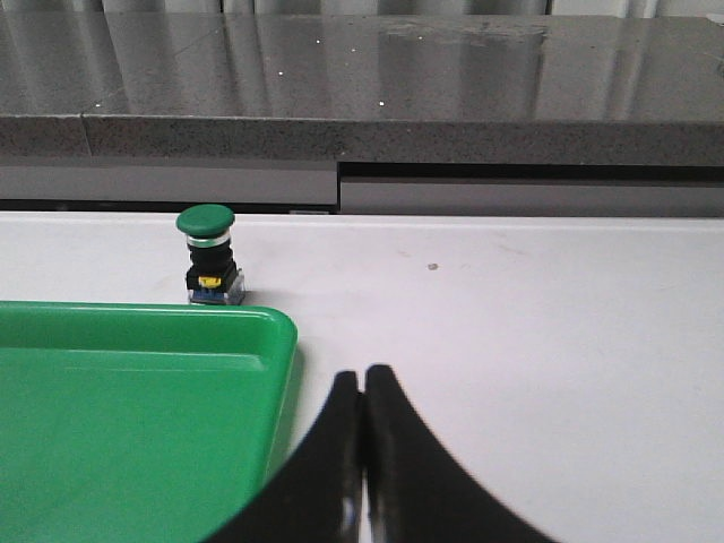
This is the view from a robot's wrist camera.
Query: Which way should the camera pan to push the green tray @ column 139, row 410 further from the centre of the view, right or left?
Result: right
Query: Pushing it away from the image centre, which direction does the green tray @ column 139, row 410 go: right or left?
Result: left
